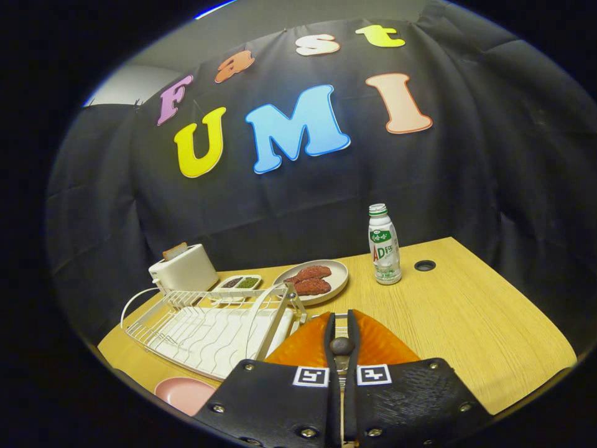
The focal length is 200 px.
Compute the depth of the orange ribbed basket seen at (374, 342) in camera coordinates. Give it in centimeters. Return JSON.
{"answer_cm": 8.5}
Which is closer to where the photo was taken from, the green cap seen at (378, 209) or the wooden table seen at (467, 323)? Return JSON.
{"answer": "wooden table"}
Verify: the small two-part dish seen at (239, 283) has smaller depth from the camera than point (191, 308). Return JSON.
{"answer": false}
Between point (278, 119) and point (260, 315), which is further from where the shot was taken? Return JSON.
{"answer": "point (278, 119)"}
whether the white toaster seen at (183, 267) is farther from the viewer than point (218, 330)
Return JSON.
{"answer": true}
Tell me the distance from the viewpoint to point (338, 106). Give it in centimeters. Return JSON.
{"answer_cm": 56.7}
